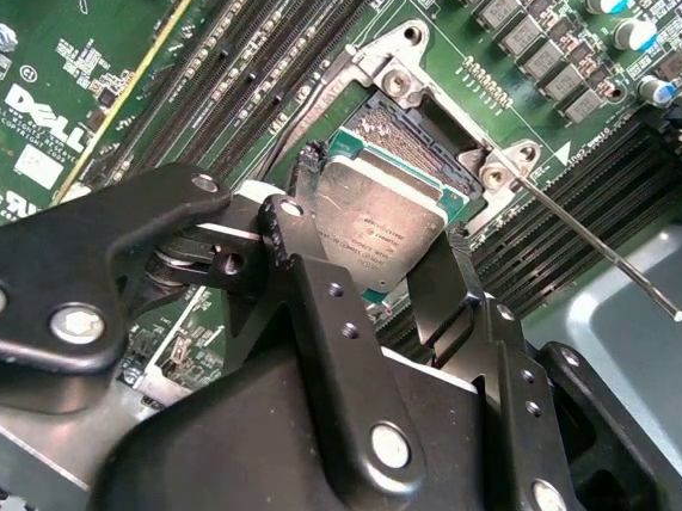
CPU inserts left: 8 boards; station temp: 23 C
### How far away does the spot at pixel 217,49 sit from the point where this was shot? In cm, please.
13.9 centimetres or so.

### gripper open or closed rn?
Partly open, fingers around the CPU

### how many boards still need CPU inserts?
There are 8 boards left for CPU inserts.

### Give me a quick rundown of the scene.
A black robotic gripper is reaching over a green Dell motherboard, with its fingers on either side of a silver-topped CPU at the socket. The metal socket frame is around it, with long dark slots on both sides. A metal lever sticks out to the right, and there are some small capacitors near the top right.

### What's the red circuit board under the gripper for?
The circuit board is green, not red, and it looks like a Dell computer motherboard.

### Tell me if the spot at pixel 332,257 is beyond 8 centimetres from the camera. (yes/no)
Yes.

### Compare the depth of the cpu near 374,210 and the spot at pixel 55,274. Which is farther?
Probably the cpu near 374,210.

